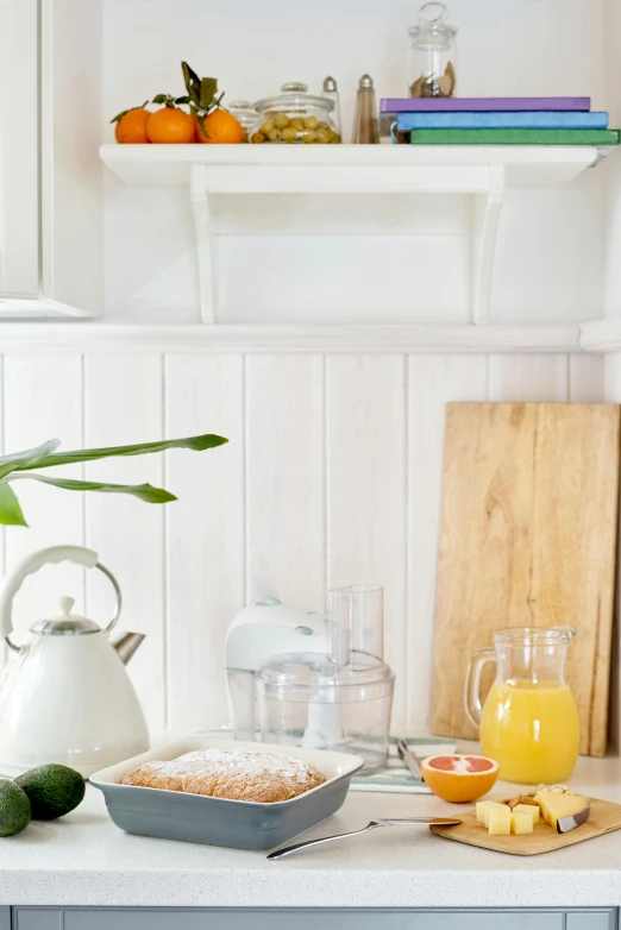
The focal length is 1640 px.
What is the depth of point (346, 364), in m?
2.276
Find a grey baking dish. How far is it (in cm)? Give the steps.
Location: (221, 810)
Edges: (107, 805), (345, 796)
Span in pixels = sqrt((345 - 107)^2 + (805 - 796)^2) = 238 px
Physical span: about 26.2 cm
Depth = focal length * physical span / span in pixels = 1640 * 26.2 / 238 = 180.5 cm
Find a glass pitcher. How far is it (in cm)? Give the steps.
Location: (526, 705)
Edges: (518, 627), (534, 784)
Span in pixels = sqrt((534 - 518)^2 + (784 - 627)^2) = 158 px
Physical span: about 19.6 cm
Depth = focal length * physical span / span in pixels = 1640 * 19.6 / 158 = 203.4 cm
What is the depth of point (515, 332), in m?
2.239
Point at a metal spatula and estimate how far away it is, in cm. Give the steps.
Location: (365, 829)
Edges: (270, 853), (460, 822)
Span in pixels = sqrt((460 - 270)^2 + (853 - 822)^2) = 193 px
Physical span: about 20.7 cm
Depth = focal length * physical span / span in pixels = 1640 * 20.7 / 193 = 175.9 cm
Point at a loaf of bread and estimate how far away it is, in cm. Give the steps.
Location: (231, 774)
Edges: (129, 774), (324, 777)
Span in pixels = sqrt((324 - 129)^2 + (777 - 774)^2) = 195 px
Physical span: about 21.7 cm
Depth = focal length * physical span / span in pixels = 1640 * 21.7 / 195 = 182.5 cm
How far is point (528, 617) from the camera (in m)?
2.216
